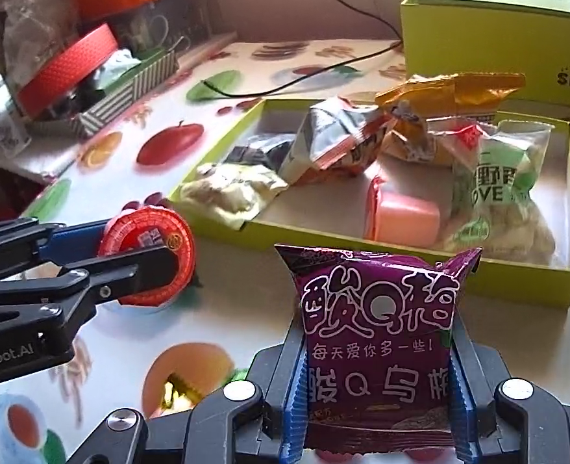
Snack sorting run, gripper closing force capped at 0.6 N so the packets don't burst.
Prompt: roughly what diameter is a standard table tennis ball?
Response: 40 mm

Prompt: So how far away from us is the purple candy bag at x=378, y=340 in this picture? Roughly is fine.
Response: Roughly 0.09 m

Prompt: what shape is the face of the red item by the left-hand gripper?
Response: round

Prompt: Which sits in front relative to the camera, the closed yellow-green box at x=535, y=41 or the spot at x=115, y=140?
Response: The closed yellow-green box at x=535, y=41

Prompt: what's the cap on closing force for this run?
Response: 0.6 N

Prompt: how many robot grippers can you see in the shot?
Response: two

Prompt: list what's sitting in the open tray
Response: wrapped snack packets and a pink cup

